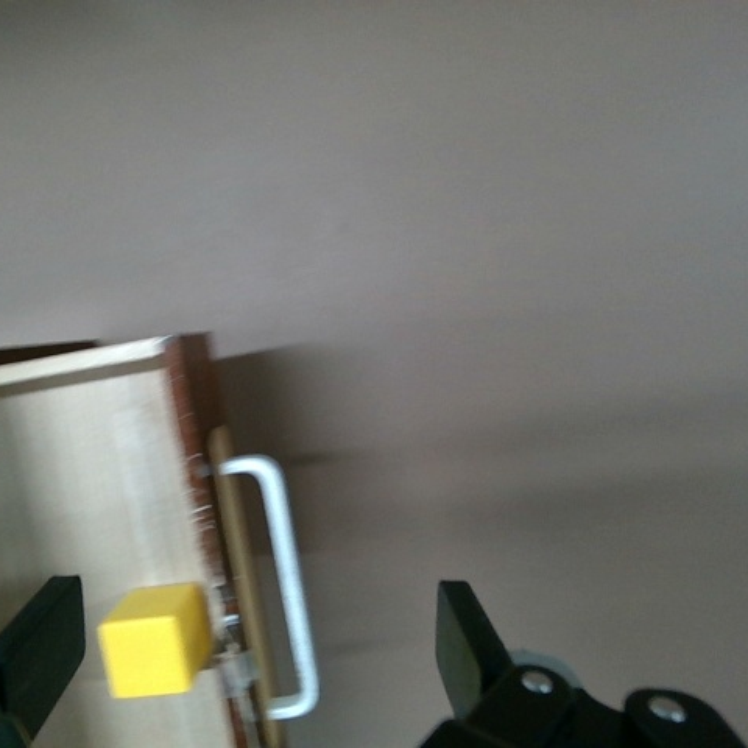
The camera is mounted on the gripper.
> Report the horizontal and vertical correction that brings the gripper in line with the small yellow block @ (155, 639).
7.8 cm to the left, then 12.0 cm down
> how far in front of the tool tip is the small yellow block @ (155, 639), along the approach
18.3 cm
